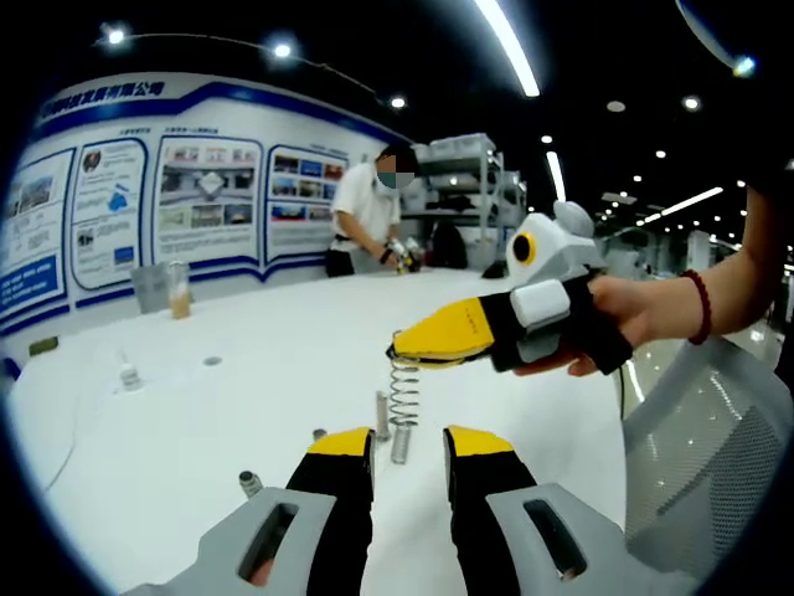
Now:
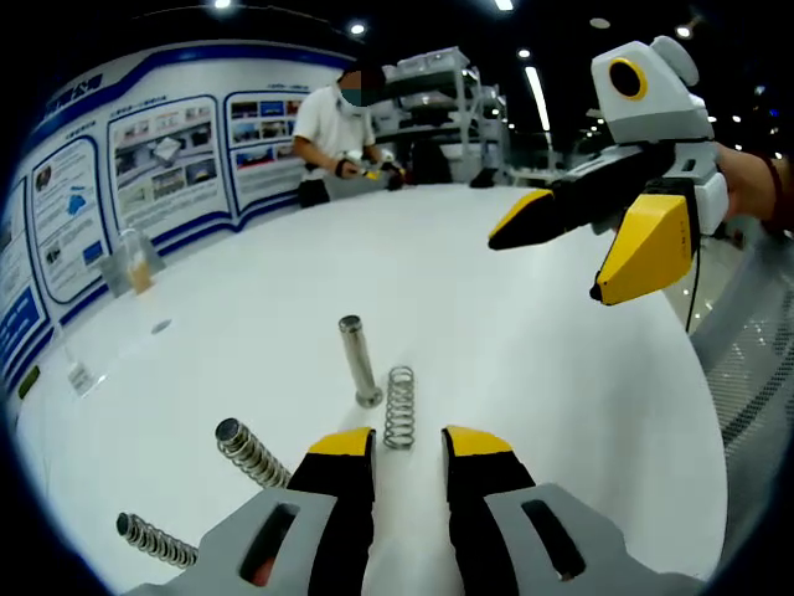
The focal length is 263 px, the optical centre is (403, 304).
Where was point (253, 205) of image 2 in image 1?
[280, 258]
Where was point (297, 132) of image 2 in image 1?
[338, 205]
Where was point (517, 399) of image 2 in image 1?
hidden
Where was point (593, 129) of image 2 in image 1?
[608, 213]
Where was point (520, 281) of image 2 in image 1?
[495, 375]
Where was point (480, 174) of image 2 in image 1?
[492, 265]
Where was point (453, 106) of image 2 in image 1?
[477, 189]
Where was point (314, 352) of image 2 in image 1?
[349, 406]
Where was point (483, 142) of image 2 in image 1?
[500, 227]
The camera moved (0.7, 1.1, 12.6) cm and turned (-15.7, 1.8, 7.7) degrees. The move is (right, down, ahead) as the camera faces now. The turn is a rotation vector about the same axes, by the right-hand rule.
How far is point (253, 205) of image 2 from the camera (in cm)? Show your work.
Match in image 1: (280, 258)
Lens distortion: too large to triangulate
Depth: about 188.2 cm
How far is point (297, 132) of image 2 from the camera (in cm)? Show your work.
Match in image 1: (338, 205)
Lens distortion: too large to triangulate
Depth: about 104.9 cm
